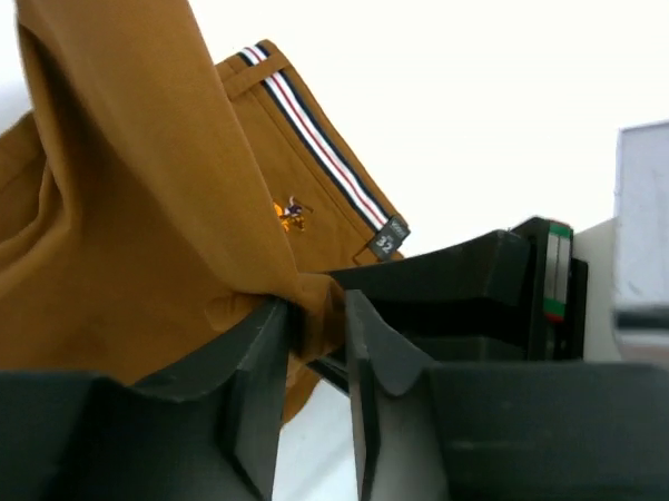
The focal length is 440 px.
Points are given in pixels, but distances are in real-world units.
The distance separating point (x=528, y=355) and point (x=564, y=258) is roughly 1.2 inches.
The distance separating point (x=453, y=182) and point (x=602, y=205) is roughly 9.4 inches.
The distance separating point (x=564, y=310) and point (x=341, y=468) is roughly 13.3 inches.
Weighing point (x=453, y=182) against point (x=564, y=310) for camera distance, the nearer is point (x=564, y=310).
